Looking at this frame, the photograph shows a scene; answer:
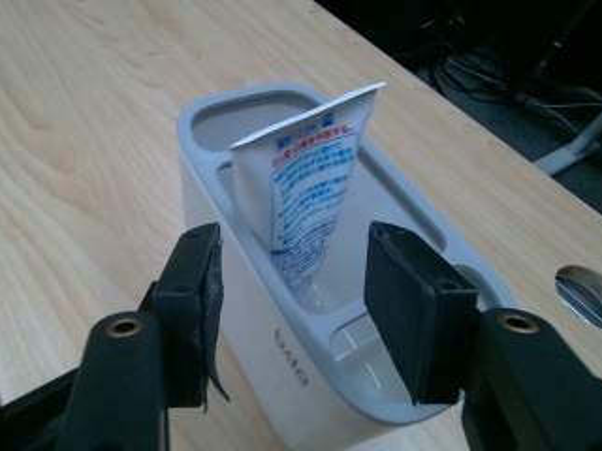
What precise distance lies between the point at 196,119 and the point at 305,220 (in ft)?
0.23

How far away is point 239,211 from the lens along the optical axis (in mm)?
145

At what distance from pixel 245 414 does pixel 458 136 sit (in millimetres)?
312

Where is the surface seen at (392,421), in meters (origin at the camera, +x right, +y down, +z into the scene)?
(0.025, 0.055, 0.117)

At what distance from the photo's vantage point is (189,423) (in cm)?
20.4

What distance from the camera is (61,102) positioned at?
31.9 centimetres

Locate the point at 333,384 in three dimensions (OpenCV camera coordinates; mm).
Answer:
(9, 46, 120)

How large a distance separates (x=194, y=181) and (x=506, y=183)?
0.30 meters

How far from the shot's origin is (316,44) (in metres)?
0.45

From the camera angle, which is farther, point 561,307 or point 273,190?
point 561,307

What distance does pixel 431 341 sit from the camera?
0.07 meters

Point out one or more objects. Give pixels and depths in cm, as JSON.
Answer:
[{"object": "grey holder", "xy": [239, 233], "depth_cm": 14.3}]

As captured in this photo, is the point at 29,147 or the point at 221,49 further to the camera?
the point at 221,49

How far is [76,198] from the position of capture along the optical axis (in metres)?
0.27

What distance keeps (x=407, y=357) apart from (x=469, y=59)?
2090 mm

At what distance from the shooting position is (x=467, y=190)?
0.35 metres

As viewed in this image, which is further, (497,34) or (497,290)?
(497,34)

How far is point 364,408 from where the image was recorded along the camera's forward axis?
0.385 ft
